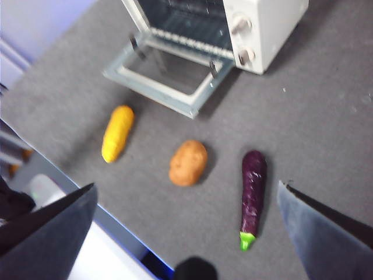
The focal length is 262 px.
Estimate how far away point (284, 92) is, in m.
0.540
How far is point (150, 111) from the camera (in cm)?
61.9
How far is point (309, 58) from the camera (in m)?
0.558
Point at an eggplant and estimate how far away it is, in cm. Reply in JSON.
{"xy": [253, 190], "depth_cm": 43.7}
